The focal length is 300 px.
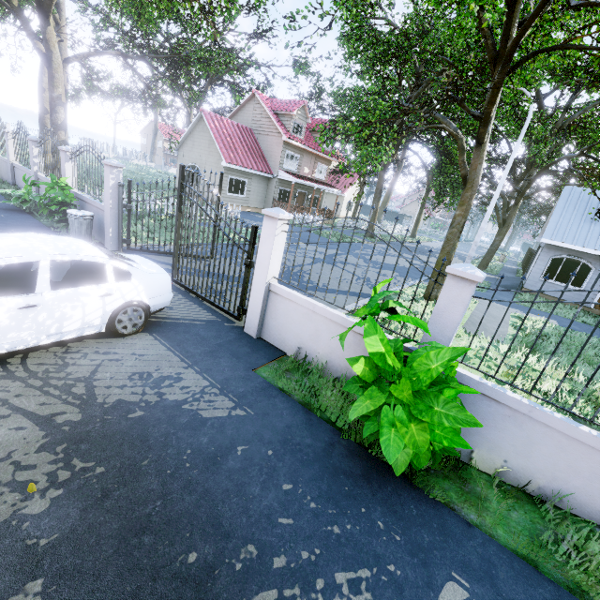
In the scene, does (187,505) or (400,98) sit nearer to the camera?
(187,505)

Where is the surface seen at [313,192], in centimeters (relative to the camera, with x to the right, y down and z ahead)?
(126, -997, 2786)

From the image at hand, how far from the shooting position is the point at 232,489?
315cm

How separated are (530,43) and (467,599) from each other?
1618 cm

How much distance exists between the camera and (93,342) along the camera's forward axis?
491 cm

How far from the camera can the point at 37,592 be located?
214 centimetres

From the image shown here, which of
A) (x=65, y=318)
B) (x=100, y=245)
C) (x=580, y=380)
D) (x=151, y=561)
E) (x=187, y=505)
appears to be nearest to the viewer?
(x=151, y=561)

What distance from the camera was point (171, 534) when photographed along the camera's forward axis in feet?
8.70

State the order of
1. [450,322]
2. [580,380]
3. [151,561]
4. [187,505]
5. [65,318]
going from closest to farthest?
[151,561] < [187,505] < [450,322] < [65,318] < [580,380]

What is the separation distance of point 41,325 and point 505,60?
1133cm

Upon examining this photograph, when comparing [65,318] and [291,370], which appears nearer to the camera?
[65,318]

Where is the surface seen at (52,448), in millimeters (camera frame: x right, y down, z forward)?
(-2581, 1553, 3135)

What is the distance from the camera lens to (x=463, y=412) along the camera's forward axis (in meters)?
2.51

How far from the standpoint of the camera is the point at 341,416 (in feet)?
14.5

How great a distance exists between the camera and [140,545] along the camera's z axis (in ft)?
8.31

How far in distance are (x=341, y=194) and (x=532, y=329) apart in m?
36.5

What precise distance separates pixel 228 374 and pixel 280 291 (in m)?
1.80

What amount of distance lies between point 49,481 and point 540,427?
5.38 metres

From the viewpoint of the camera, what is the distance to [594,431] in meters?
3.43

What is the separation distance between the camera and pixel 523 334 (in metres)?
10.0

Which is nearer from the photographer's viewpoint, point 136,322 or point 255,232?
point 136,322

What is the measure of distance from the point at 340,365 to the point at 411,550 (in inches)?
104

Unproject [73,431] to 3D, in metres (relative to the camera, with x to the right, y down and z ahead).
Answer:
(-2.54, 1.48, 3.36)
